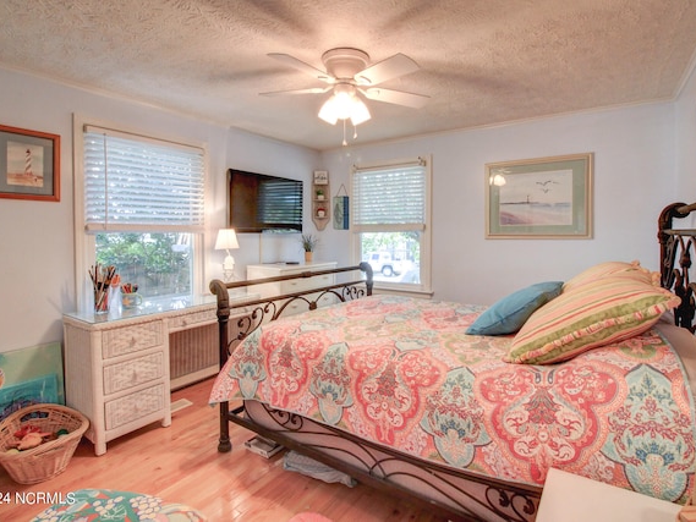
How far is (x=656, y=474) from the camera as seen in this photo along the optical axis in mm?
1100

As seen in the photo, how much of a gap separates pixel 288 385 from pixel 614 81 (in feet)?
9.69

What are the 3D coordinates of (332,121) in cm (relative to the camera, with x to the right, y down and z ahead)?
(-10, -89, 246)

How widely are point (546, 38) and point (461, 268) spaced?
2278 mm

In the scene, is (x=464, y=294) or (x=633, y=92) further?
(x=464, y=294)

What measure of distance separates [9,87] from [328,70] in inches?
80.0

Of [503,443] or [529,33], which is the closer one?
[503,443]

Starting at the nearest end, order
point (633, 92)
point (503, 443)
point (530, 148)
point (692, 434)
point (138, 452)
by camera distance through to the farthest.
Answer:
point (692, 434)
point (503, 443)
point (138, 452)
point (633, 92)
point (530, 148)

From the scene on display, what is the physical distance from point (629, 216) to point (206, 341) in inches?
153

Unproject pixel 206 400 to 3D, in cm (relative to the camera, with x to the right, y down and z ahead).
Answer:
(-116, 114, 318)

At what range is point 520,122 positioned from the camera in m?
3.56

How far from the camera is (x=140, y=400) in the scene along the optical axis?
2.58 m

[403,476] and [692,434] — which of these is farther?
[403,476]

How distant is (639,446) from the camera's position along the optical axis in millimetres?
1129

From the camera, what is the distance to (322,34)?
206cm

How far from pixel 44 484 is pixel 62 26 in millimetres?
2423

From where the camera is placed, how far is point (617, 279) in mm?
1507

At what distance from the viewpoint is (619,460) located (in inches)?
45.0

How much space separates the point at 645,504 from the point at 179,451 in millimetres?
2371

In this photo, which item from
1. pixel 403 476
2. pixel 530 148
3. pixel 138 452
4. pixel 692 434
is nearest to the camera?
pixel 692 434

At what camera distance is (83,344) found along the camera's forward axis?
2.47 metres

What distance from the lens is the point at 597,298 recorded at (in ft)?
4.62

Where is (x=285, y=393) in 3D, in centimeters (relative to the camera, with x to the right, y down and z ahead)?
(-31, 66, 195)
